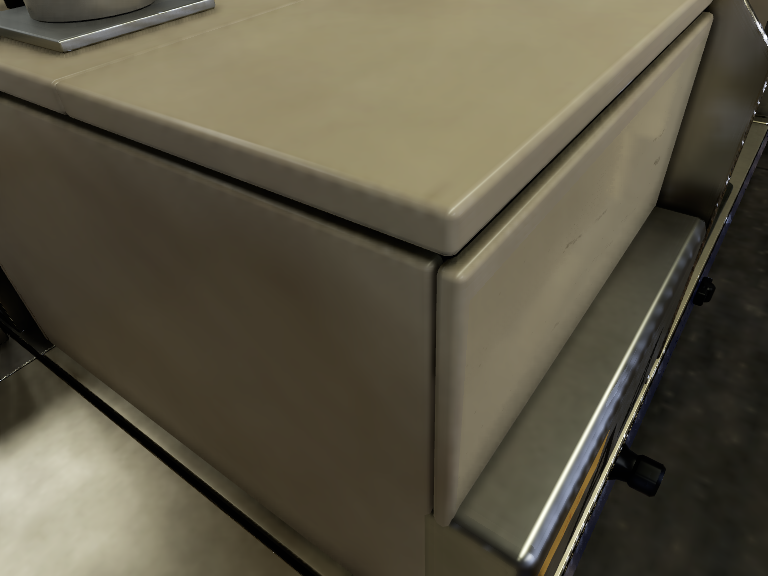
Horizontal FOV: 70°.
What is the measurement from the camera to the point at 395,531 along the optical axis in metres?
0.346

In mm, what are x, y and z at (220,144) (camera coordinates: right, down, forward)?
(-68, -60, 228)

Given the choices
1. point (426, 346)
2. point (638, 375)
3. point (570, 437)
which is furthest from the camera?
point (638, 375)

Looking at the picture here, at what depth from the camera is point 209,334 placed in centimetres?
35.2

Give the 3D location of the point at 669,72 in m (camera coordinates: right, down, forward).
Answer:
(0.182, -0.138, 0.350)

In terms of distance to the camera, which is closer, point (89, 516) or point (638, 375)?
point (638, 375)

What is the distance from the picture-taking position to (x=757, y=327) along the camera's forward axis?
72.33 inches

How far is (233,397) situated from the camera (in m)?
0.391

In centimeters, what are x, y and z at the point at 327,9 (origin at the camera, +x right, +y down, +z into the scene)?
(-3.9, -19.4, 38.0)

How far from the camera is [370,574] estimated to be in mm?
425

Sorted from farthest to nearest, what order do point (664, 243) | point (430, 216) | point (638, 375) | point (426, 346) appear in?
point (664, 243), point (638, 375), point (426, 346), point (430, 216)

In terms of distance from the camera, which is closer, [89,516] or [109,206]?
[109,206]

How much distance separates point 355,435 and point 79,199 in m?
0.237

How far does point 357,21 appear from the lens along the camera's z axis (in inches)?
13.86

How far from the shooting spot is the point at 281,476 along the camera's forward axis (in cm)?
42.4

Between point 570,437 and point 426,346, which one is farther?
point 570,437

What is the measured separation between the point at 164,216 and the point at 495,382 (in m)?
0.195

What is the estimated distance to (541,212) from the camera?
0.761 feet

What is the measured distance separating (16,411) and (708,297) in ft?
4.782

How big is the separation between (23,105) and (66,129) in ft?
0.173

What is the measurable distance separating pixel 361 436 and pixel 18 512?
1.374 ft

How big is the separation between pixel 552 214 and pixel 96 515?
499mm

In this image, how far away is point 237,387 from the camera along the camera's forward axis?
374 mm
